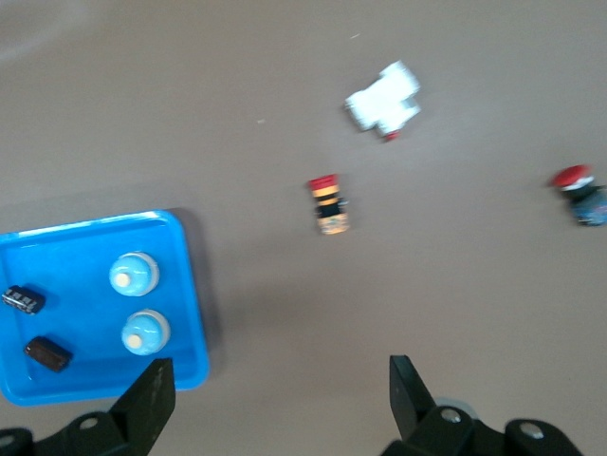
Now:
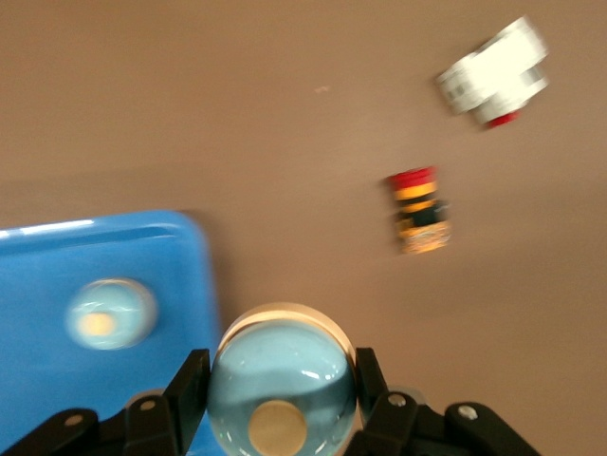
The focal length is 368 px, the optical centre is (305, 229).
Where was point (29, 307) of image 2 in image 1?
[90, 269]
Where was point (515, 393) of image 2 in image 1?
[414, 338]
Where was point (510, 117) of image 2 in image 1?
[397, 134]
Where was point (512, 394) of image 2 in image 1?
[412, 339]
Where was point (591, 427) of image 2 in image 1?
[477, 365]
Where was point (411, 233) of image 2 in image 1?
[324, 220]
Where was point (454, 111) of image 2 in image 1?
[359, 129]
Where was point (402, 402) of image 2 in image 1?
on the gripper
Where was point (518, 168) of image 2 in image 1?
[412, 169]
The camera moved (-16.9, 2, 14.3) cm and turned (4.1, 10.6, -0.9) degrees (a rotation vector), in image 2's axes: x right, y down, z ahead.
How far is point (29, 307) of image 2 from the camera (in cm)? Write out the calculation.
Match in image 1: (90, 269)
Lens distortion: small
Without the rotation = (90, 269) rotated by (-4.1, -10.6, 0.9) degrees = (-18, 299)
Shift in x = -18 − 29 = -47 px
Pixels from centre = -18 − 305 = -323 px
Depth = (focal length × move right − pixels from centre × move ahead) ÷ shift = (368 × (-16.9) − (-323) × 14.3) ÷ (-47) = (-6219.2 − (-4618.9)) ÷ (-47) = -1600.3 ÷ (-47) = 34.0 cm
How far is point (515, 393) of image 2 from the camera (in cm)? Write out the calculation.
Match in image 1: (414, 338)
Lens distortion: small
Without the rotation = (414, 338) rotated by (-4.1, -10.6, 0.9) degrees = (343, 364)
Shift in x = 343 − 515 = -172 px
Pixels from centre = 343 − 305 = 38 px
Depth = (focal length × move right − pixels from centre × move ahead) ÷ shift = (368 × (-16.9) − 38 × 14.3) ÷ (-172) = (-6219.2 − 543.4) ÷ (-172) = -6762.6 ÷ (-172) = 39.3 cm
